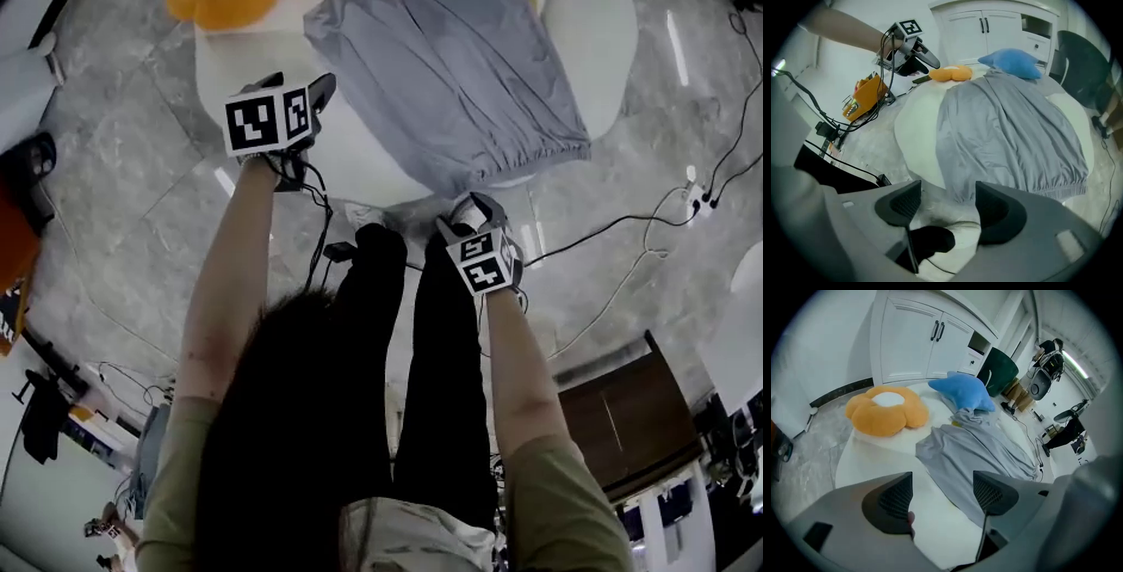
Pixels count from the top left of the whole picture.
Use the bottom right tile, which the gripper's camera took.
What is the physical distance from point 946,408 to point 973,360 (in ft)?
2.084

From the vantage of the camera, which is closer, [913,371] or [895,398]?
[895,398]

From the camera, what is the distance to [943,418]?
0.364m

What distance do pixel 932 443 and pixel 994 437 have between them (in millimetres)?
232

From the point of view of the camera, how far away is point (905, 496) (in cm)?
6.6

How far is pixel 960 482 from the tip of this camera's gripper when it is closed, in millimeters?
117

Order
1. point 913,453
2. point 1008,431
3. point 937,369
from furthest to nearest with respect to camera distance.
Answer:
point 937,369 → point 1008,431 → point 913,453

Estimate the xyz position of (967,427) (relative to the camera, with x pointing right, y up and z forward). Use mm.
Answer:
(80, 20, 299)

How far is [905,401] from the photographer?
0.916ft

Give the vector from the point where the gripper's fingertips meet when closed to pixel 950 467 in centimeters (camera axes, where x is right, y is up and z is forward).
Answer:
(0.5, -4.2, 10.9)

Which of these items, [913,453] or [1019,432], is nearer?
[913,453]

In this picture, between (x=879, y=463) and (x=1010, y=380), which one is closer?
(x=879, y=463)

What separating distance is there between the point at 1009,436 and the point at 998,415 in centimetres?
21.7

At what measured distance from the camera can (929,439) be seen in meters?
0.268

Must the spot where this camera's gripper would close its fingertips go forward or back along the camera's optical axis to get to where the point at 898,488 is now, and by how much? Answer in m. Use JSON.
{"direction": "back", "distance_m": 0.053}

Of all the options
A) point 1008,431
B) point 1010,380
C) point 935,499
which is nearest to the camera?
point 935,499

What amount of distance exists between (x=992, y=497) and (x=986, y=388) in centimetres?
164.2

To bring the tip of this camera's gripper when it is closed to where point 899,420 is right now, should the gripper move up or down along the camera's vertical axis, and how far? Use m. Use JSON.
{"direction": "up", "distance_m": 0.088}

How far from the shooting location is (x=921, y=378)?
0.512 meters

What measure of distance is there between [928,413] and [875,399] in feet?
0.650

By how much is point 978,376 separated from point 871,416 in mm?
1596

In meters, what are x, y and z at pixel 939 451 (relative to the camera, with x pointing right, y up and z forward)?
(-0.019, -0.058, 0.245)

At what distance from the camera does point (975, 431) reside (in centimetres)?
28.7

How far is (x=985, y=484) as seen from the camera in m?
0.066

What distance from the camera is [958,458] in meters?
0.236

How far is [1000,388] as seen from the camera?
122.6cm

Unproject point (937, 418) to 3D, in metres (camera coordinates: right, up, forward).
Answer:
(-0.034, 0.059, 0.358)
